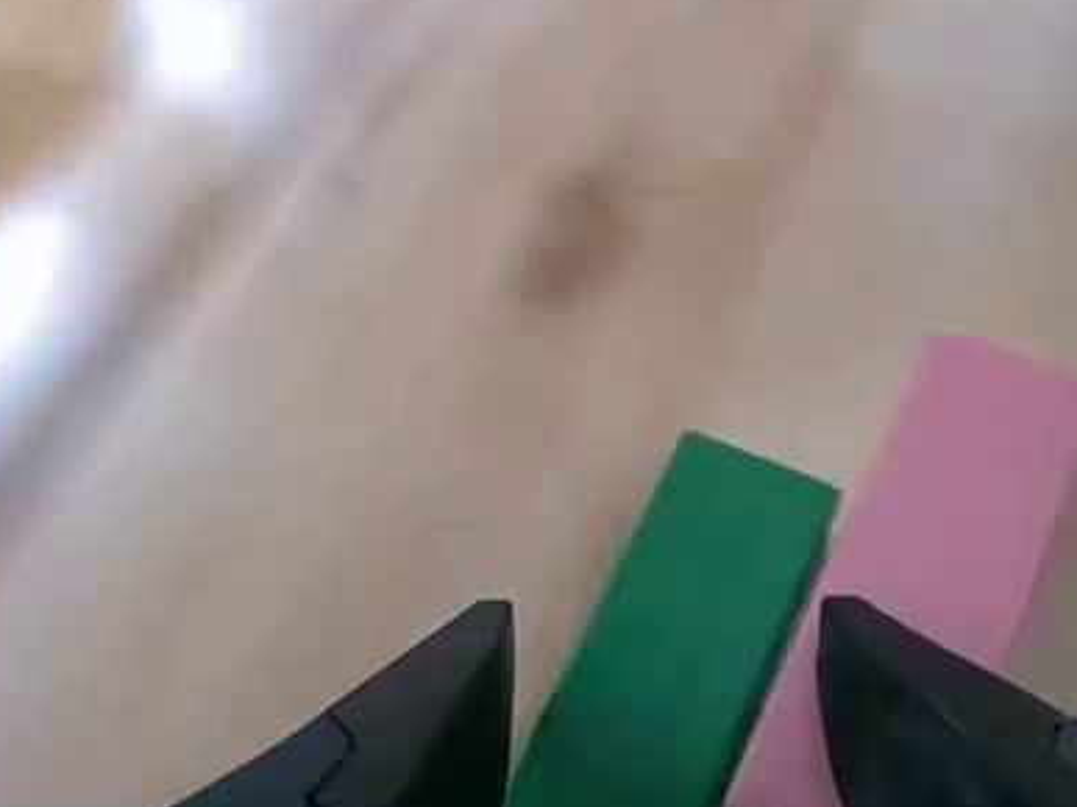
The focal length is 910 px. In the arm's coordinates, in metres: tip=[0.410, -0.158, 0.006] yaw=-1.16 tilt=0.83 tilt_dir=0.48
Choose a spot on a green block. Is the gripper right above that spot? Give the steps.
Green block: at (655, 688)
Spot straight below the gripper: (677, 657)
Offset right in the image ≈ -0.003 m
Offset up in the image ≈ -0.003 m
Image right, in the arm's axes = (cos(yaw), sin(yaw)) = (cos(-1.16), sin(-1.16)) = (0.399, -0.917)
Image up, in the arm's axes = (-sin(yaw), cos(yaw)) = (0.917, 0.399)
Move = offset right × image right + offset up × image up = -0.003 × (0.399, -0.917) + (-0.003) × (0.917, 0.399) = (-0.004, 0.002) m
New position = tip + move = (0.410, -0.158) + (-0.004, 0.002) = (0.406, -0.156) m
Distance to move = √((-0.004)² + 0.002²) = 0.004 m
Lined up (within 0.02 m)? 0.004 < 0.02, so yes
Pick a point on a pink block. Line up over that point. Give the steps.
Pink block: at (919, 599)
Spot straight below the gripper: (677, 657)
Offset right in the image ≈ 0.030 m
Offset up in the image ≈ 0.004 m
Image right, in the arm's axes = (cos(yaw), sin(yaw)) = (cos(-1.16), sin(-1.16)) = (0.399, -0.917)
Image up, in the arm's axes = (-sin(yaw), cos(yaw)) = (0.917, 0.399)
Move = offset right × image right + offset up × image up = 0.030 × (0.399, -0.917) + 0.004 × (0.917, 0.399) = (0.016, -0.026) m
New position = tip + move = (0.410, -0.158) + (0.016, -0.026) = (0.426, -0.184) m
Distance to move = √(0.016² + (-0.026)²) = 0.031 m
Lined up already (within 0.02 m)? 0.031 ≥ 0.02, so no
